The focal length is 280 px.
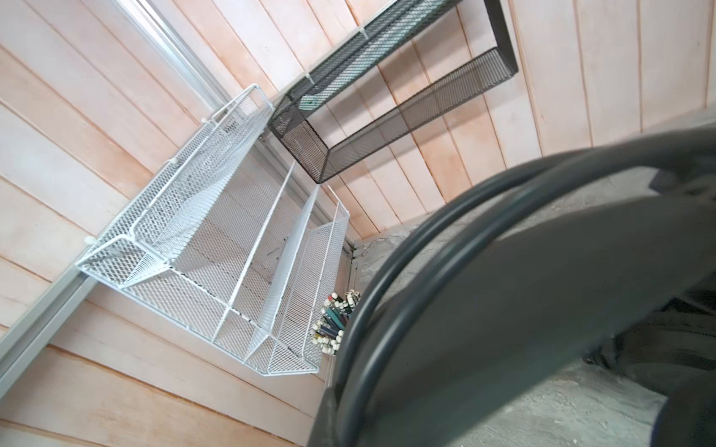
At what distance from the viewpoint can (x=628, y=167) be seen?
7.3 centimetres

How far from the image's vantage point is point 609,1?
0.45 m

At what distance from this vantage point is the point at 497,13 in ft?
1.16

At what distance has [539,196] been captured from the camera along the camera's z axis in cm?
6.8

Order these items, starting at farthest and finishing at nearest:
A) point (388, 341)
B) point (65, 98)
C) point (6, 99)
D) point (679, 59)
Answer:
point (679, 59) → point (65, 98) → point (6, 99) → point (388, 341)

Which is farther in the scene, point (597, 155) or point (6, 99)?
point (6, 99)

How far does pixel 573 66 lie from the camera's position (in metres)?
0.50

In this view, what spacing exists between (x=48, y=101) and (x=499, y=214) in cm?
53.2

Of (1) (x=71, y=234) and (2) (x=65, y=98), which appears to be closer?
(1) (x=71, y=234)

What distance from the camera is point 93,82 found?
401mm

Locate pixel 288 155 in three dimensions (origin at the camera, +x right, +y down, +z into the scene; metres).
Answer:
(-0.164, -0.146, 0.659)

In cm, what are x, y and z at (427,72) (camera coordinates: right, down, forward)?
(12.2, -24.9, 52.8)

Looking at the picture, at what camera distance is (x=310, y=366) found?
0.39 m

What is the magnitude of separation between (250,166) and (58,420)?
44.8 centimetres

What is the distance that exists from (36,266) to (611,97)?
2.786 feet

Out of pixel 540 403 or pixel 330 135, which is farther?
pixel 330 135

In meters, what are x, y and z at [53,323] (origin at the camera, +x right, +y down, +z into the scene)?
(-0.306, 0.093, 0.264)

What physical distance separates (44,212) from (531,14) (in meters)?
0.70

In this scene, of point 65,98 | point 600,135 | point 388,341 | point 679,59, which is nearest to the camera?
point 388,341

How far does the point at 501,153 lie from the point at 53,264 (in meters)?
0.73

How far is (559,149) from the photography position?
0.58 metres

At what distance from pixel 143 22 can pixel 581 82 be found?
2.447 ft

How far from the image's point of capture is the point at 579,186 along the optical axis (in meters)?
0.07
